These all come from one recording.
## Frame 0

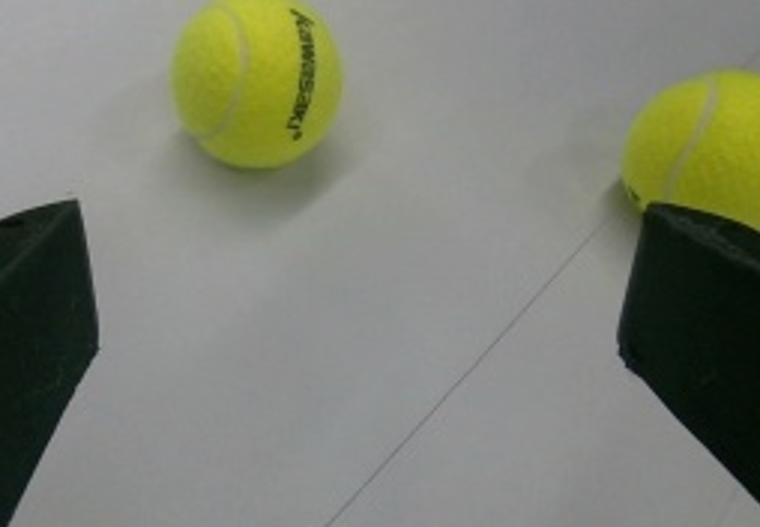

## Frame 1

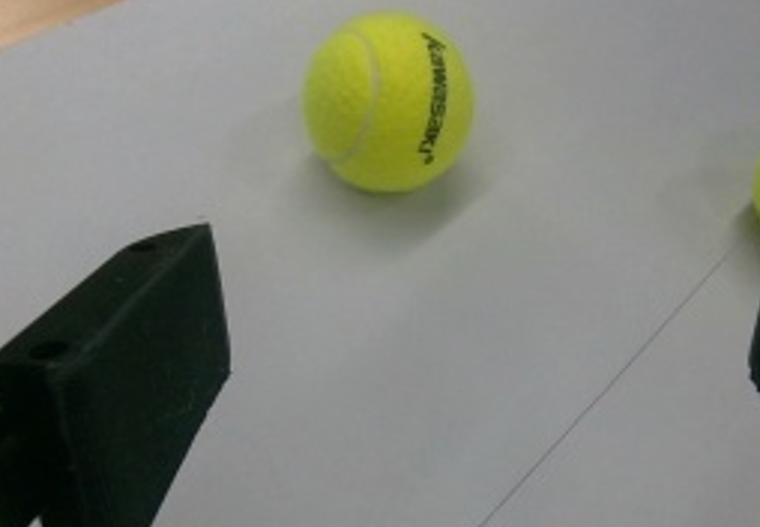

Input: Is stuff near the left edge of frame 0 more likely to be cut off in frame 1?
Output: No
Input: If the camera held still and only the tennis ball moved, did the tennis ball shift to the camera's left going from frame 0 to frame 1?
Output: No
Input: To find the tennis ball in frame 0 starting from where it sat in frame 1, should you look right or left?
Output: Left
